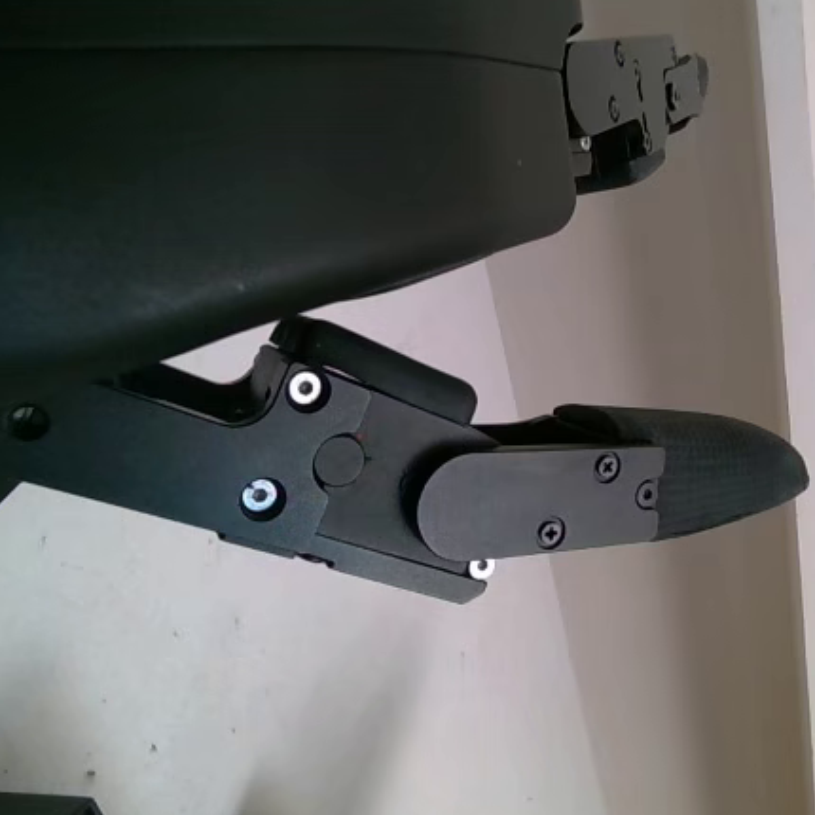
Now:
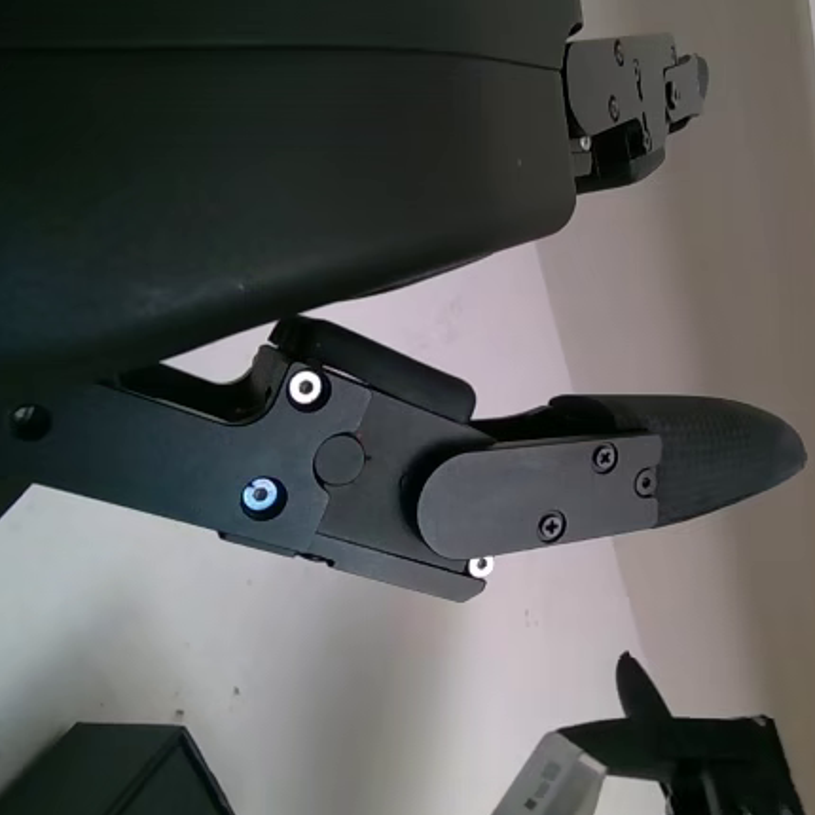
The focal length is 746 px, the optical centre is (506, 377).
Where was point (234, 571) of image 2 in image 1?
[158, 624]
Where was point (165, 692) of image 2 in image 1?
[76, 753]
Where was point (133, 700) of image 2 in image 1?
[42, 763]
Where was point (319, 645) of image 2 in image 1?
[244, 696]
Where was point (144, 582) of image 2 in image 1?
[62, 639]
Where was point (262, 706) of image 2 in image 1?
[180, 762]
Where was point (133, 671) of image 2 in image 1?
[44, 733]
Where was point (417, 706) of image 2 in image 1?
[344, 755]
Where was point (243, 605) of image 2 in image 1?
[166, 659]
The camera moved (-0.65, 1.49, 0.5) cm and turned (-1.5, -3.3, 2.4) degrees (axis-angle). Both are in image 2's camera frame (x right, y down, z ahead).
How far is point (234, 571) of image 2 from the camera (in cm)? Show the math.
Same point in image 1: (158, 624)
Lens distortion: small
Without the rotation = (158, 624) rotated by (1.5, 3.3, -2.4) degrees = (221, 610)
Shift in y = 610 − 571 = 39 px
Pixels from centre = 610 − 377 = 233 px
Depth = (focal length × move down − pixels from centre × move ahead) ÷ shift = (746 × 1.49 − 233 × 0.5) ÷ 39 = (1111.54 − 116.5) ÷ 39 = 995.04 ÷ 39 = 25.5 cm
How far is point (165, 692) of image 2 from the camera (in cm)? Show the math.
Same point in image 1: (76, 753)
Lens distortion: small
Without the rotation = (76, 753) rotated by (1.5, 3.3, -2.4) degrees = (151, 734)
Shift in y = 734 − 692 = 42 px
Pixels from centre = 734 − 377 = 357 px
Depth = (focal length × move down − pixels from centre × move ahead) ÷ shift = (746 × 1.49 − 357 × 0.5) ÷ 42 = (1111.54 − 178.5) ÷ 42 = 933.04 ÷ 42 = 22.2 cm
